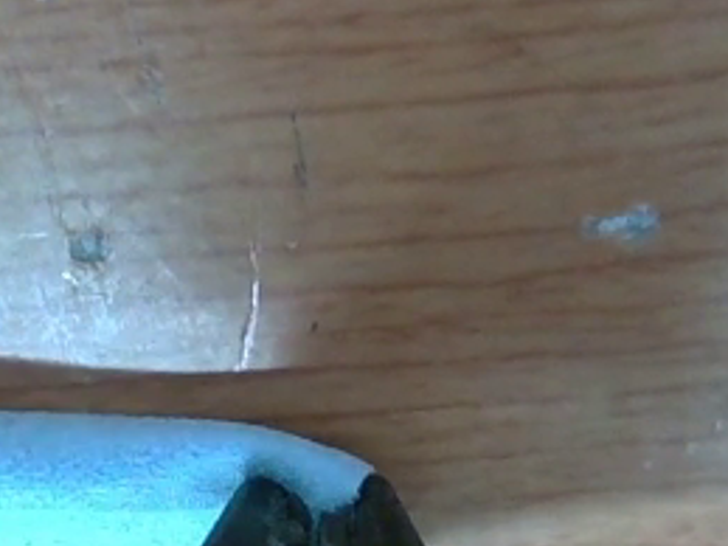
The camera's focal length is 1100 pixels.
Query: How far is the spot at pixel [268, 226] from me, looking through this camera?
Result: around 9 centimeters
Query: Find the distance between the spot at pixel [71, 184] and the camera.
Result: around 9 centimeters
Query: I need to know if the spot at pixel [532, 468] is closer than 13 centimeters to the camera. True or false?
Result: true
